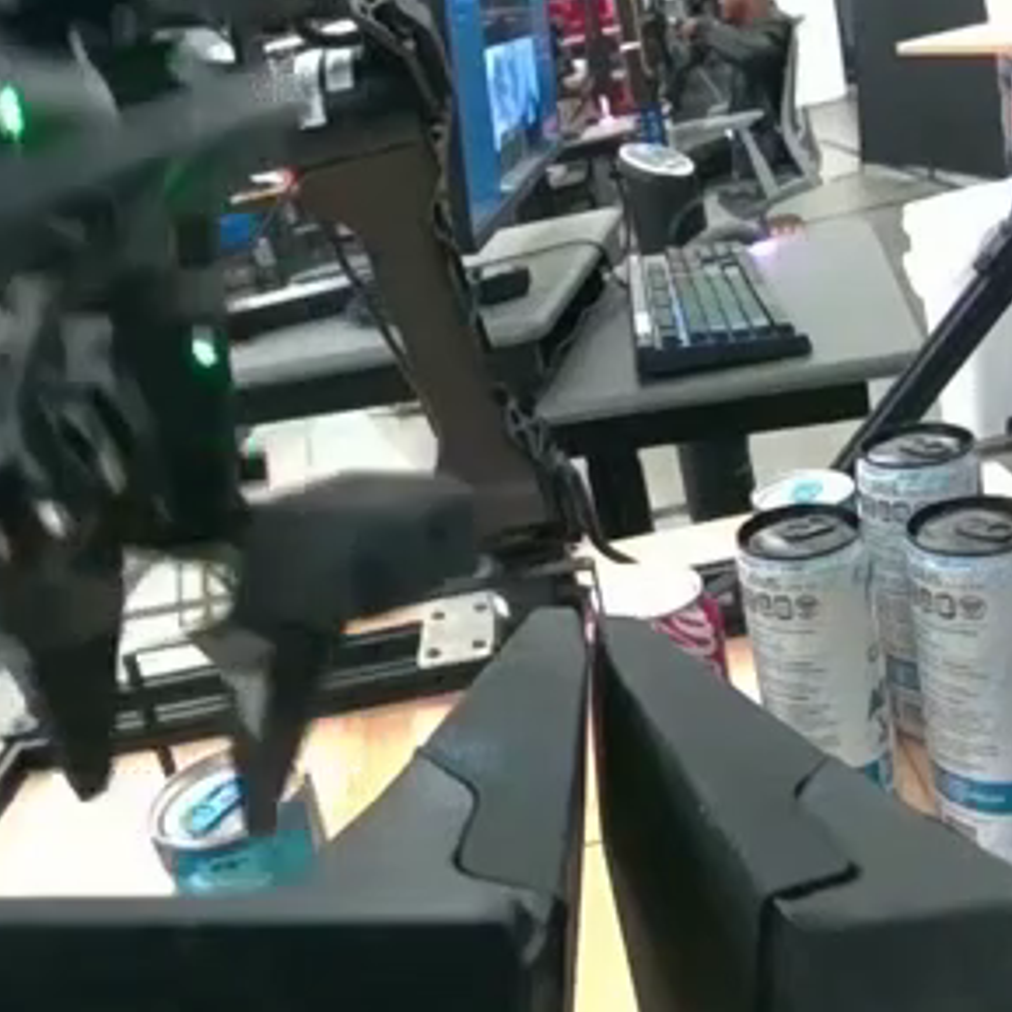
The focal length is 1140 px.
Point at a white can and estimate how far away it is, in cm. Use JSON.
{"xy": [803, 558], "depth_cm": 47.4}
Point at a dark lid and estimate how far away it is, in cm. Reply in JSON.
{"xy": [982, 523], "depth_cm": 46.1}
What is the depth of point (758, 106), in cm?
456.5
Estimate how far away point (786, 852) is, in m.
0.06
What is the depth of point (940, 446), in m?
0.54
